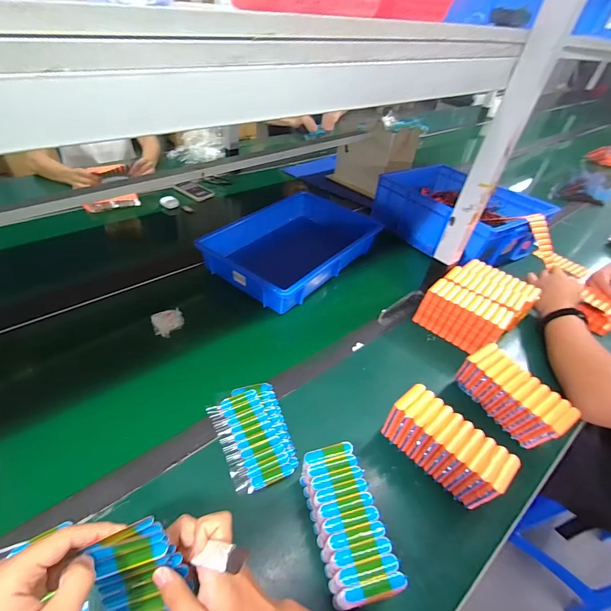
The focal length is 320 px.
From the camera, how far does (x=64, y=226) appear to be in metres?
0.950

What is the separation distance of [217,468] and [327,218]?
82.9 centimetres

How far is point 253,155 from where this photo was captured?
1.332 metres

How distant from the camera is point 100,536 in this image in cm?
24.1

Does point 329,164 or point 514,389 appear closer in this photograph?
point 514,389

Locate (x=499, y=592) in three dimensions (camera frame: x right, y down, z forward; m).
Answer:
(0.637, 0.957, 1.063)

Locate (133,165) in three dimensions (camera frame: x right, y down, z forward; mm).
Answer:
(-606, -481, 1115)

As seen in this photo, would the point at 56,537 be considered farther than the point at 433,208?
No

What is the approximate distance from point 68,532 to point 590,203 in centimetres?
191.8

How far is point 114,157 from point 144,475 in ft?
4.934

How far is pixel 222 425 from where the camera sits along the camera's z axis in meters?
0.493

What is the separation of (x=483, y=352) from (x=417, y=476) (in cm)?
23.3

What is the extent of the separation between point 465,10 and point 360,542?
1.113 metres

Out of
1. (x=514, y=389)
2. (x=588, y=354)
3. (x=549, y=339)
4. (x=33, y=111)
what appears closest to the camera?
(x=514, y=389)

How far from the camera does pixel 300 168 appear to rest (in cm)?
139.6

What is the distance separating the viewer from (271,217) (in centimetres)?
99.4

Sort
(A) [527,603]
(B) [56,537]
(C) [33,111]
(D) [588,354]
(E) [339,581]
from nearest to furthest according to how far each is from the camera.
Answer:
(B) [56,537]
(E) [339,581]
(D) [588,354]
(C) [33,111]
(A) [527,603]

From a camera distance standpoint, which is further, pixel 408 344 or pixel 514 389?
pixel 408 344

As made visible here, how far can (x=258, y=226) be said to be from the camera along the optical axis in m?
0.939

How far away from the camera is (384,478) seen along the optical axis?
0.478 meters

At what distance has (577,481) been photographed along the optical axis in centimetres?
73.7

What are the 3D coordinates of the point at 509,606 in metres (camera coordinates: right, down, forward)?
(0.657, 0.987, 1.045)

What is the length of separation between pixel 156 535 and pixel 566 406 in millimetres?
583
